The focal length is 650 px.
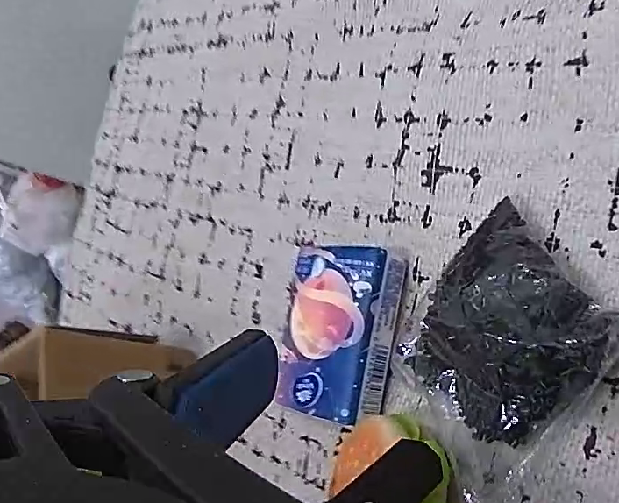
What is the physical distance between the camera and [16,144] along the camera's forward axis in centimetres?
131.3

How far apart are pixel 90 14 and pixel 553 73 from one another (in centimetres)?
134.0

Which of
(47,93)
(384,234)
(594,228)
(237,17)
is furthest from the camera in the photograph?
(47,93)

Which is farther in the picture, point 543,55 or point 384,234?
point 384,234

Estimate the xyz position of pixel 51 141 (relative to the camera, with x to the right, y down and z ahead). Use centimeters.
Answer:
(-58.5, -22.1, 136.4)

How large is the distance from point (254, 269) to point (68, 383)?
0.378 feet

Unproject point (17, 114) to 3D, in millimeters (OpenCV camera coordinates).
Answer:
(-647, -268, 1300)

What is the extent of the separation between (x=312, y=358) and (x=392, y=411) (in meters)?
0.038

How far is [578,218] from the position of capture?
20.2cm

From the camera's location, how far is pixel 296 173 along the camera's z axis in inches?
12.66

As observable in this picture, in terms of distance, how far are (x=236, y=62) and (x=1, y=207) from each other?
1222mm

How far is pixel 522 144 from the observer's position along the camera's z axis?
0.224 m

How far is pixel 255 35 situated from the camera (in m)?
0.364

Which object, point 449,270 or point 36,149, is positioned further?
point 36,149

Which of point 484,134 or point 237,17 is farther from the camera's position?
point 237,17

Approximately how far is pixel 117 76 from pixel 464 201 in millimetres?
361

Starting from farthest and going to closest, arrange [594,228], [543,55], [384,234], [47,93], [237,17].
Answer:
[47,93]
[237,17]
[384,234]
[543,55]
[594,228]

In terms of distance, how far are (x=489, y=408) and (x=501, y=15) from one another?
0.151 metres

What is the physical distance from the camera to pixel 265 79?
0.353 m

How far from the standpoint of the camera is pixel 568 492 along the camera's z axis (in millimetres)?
183

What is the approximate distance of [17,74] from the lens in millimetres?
1273

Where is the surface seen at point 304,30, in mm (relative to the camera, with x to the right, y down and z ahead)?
(-6, -115, 332)

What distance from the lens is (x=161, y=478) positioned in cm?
7.5
